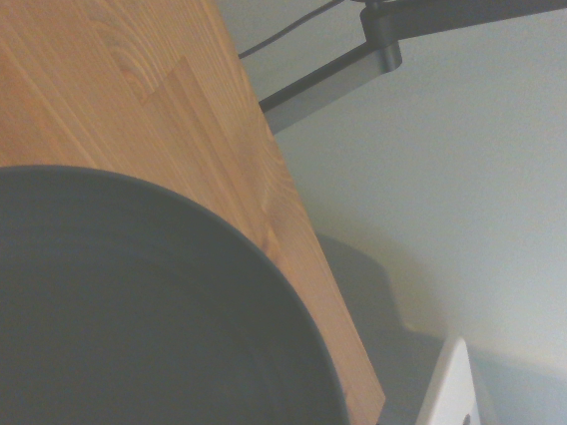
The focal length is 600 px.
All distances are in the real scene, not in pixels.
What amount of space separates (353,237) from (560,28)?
0.49m

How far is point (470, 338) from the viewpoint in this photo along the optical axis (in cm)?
107.5

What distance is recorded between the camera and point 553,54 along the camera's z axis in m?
0.61

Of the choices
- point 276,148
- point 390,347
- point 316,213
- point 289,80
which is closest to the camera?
point 276,148

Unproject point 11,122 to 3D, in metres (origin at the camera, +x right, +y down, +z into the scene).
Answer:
(-0.117, -0.039, 0.261)

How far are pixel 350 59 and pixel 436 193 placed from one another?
1.260 feet

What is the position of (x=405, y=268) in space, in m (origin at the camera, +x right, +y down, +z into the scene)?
(0.202, 0.093, 1.001)

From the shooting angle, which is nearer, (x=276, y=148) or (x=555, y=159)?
(x=276, y=148)

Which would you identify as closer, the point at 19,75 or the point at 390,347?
the point at 19,75

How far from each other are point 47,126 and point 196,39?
0.11m

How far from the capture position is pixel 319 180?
92.5 cm

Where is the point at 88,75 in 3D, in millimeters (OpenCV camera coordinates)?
(-94, -66, 291)

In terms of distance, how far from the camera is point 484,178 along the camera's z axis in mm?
776

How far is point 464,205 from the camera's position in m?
0.83

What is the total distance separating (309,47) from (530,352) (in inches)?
25.66

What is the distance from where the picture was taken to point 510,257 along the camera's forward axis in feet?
2.86

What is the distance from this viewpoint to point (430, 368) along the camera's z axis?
122.0cm

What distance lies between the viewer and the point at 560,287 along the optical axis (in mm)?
873

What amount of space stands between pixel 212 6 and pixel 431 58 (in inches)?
15.02

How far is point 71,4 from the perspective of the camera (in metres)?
0.28

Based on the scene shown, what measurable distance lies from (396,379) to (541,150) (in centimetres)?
75.9

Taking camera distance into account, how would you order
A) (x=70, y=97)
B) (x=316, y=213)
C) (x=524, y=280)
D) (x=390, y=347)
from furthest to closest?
(x=390, y=347), (x=316, y=213), (x=524, y=280), (x=70, y=97)

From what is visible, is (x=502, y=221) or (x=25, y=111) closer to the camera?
(x=25, y=111)
